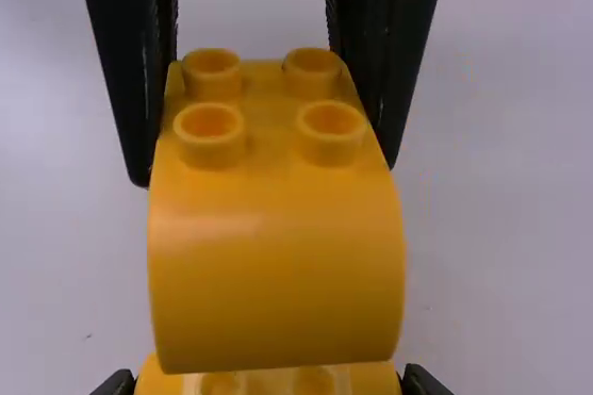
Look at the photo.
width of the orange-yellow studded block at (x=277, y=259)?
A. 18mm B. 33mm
B
